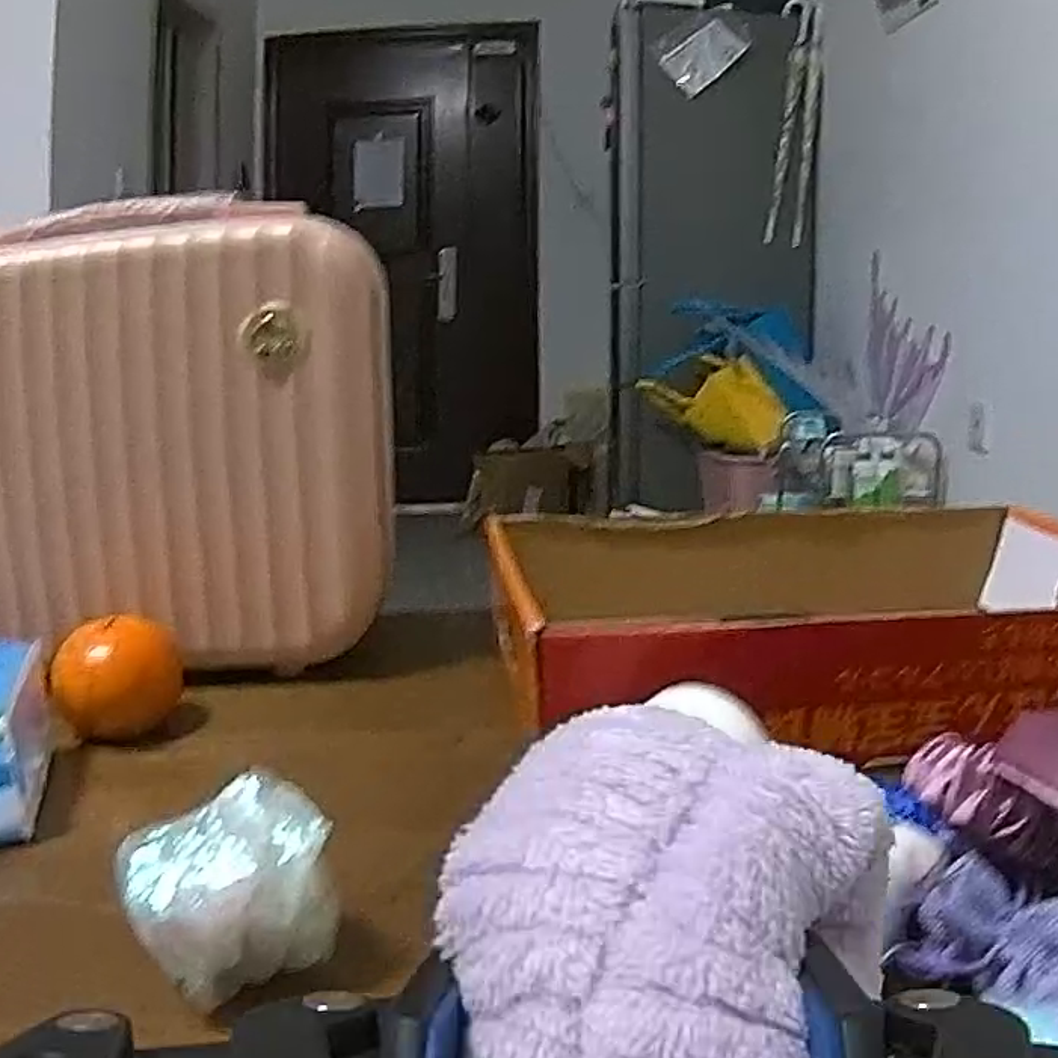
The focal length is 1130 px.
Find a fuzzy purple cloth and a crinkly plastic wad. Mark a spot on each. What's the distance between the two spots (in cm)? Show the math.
Fuzzy purple cloth: at (645, 990), depth: about 11.4 cm
Crinkly plastic wad: at (228, 882), depth: about 28.7 cm
Gap across the image: about 11.3 cm
Depth gap = 28.7 - 11.4 = 17.3 cm
Total distance = sqrt(gap across the image^2 + depth gap^2) = sqrt(11.3^2 + 17.3^2) = 20.7 cm
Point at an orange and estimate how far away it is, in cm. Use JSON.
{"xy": [119, 673], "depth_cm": 47.3}
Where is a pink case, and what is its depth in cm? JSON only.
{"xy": [113, 442], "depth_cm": 50.6}
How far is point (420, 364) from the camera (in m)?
4.65
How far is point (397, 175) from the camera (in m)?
4.37
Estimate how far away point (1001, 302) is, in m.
1.81
